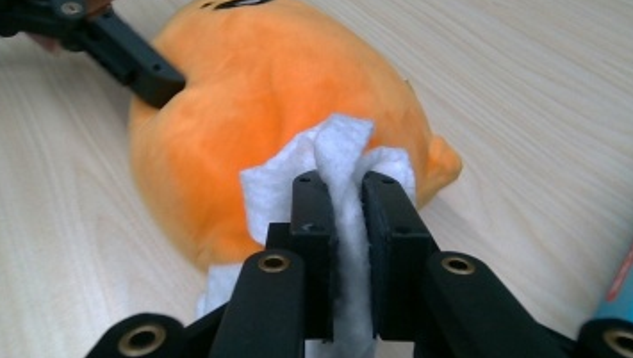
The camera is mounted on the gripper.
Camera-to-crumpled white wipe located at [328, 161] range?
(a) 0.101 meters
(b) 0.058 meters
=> (a) 0.101 meters
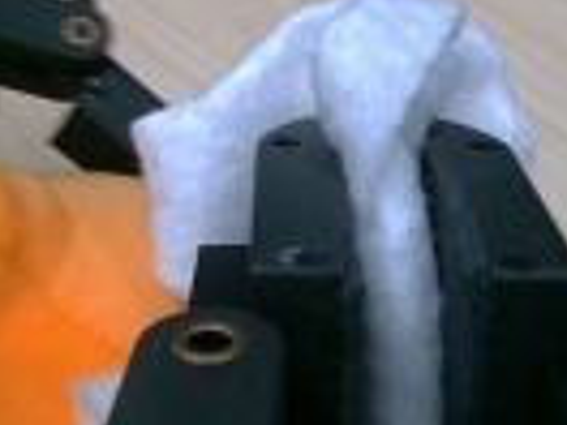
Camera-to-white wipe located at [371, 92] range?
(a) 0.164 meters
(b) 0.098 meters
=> (b) 0.098 meters
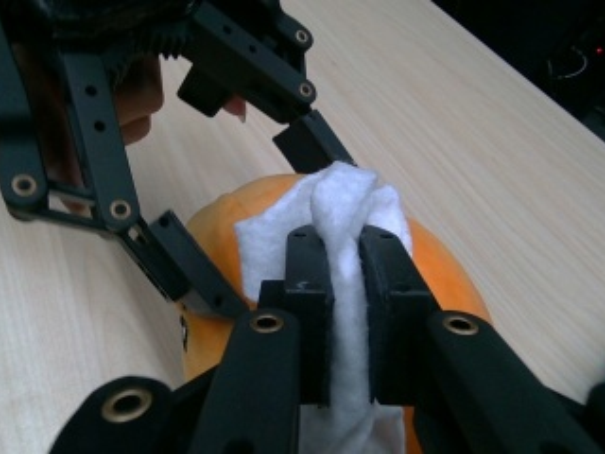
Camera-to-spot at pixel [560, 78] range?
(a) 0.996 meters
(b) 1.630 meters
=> (b) 1.630 meters
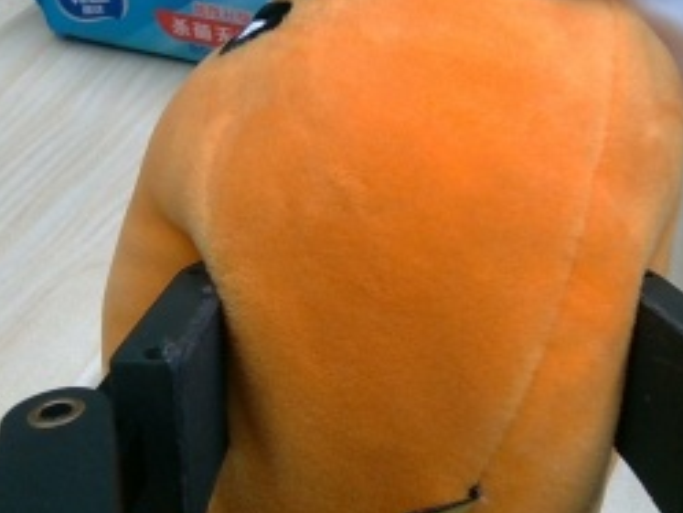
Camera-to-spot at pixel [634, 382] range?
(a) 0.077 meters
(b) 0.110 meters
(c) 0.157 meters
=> (a) 0.077 meters
